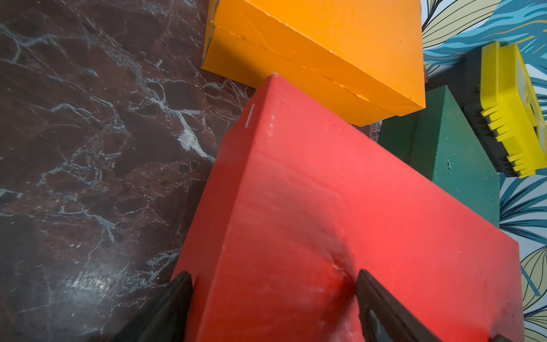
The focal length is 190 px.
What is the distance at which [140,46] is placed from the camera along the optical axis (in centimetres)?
22.6

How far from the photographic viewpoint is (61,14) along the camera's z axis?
0.635 feet

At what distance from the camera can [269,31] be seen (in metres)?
0.19

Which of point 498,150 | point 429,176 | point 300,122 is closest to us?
point 300,122

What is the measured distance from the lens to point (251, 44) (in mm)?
209

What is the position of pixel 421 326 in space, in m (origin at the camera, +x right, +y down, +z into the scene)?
(0.048, 0.047, 0.062)

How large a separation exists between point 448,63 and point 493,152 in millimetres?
260

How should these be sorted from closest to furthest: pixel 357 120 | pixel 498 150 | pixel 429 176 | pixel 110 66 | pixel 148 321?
pixel 148 321 → pixel 110 66 → pixel 429 176 → pixel 357 120 → pixel 498 150

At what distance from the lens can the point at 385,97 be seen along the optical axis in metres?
0.29

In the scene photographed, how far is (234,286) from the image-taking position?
7.1 cm

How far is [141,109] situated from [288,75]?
0.604 ft

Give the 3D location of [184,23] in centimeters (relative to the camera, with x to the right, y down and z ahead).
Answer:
(-11.7, -18.1, 25.2)

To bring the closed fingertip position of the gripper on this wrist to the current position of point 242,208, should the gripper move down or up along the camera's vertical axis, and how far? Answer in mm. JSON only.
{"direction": "up", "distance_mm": 36}

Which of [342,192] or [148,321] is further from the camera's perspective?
[342,192]

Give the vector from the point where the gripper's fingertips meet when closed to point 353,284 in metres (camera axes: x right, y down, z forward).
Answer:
(0.040, 0.003, 0.001)

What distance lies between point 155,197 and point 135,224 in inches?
1.26

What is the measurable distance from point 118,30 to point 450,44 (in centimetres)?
70.8

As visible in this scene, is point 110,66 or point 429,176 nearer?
point 110,66

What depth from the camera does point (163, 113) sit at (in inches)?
9.10

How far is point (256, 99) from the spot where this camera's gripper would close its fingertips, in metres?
0.09

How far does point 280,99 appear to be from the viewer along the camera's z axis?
0.09m

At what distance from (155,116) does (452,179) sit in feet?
1.60

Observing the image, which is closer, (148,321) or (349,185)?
(148,321)

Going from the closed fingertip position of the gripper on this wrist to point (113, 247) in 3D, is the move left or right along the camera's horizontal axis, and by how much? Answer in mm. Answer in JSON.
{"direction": "left", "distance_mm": 165}

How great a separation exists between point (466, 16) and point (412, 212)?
1.926ft

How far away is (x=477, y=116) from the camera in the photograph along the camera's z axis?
44.7 centimetres

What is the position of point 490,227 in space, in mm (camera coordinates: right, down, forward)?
(220, 54, 193)
